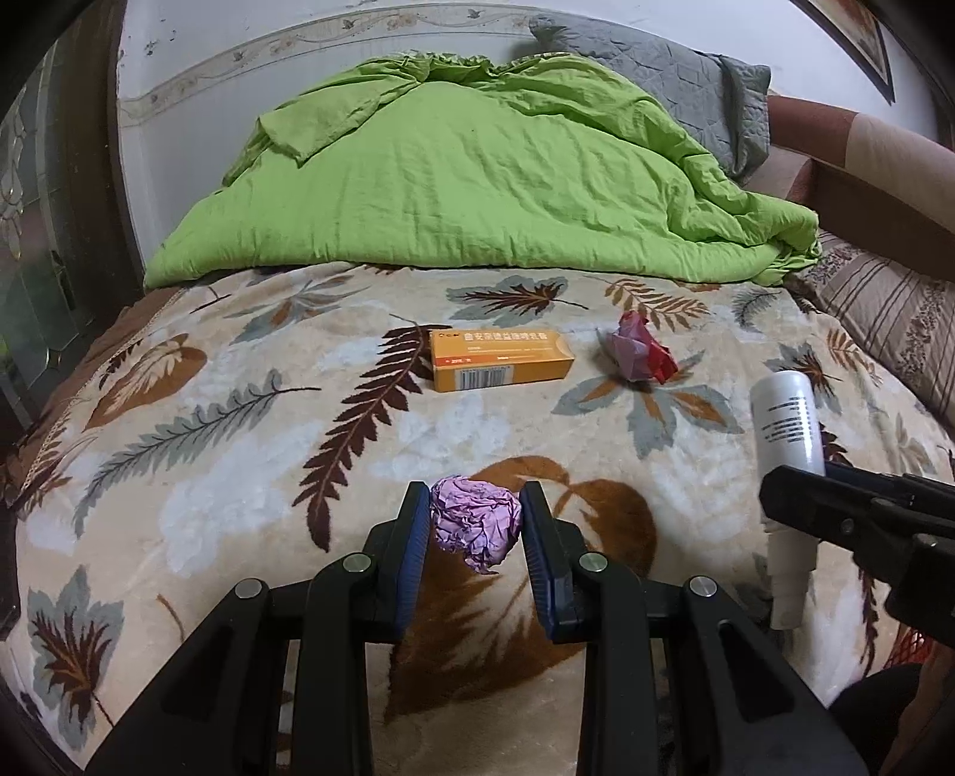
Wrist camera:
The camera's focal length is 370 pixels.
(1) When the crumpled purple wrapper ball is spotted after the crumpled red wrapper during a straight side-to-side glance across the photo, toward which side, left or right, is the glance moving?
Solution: Left
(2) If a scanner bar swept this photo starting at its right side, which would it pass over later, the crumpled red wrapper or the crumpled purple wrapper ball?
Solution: The crumpled purple wrapper ball
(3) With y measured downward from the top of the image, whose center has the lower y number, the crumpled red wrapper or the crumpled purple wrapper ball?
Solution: The crumpled red wrapper
